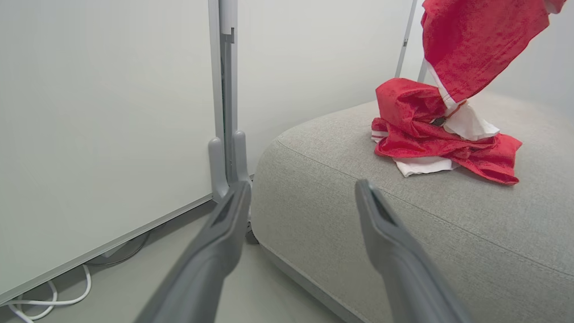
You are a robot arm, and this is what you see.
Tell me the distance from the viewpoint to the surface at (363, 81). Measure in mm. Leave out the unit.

1248

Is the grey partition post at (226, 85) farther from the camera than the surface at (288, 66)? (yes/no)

No

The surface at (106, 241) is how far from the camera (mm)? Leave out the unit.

624

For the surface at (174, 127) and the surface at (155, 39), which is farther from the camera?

surface at (174, 127)

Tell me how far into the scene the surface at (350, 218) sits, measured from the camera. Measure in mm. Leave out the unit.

399

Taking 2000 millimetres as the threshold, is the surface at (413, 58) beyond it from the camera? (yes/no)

No

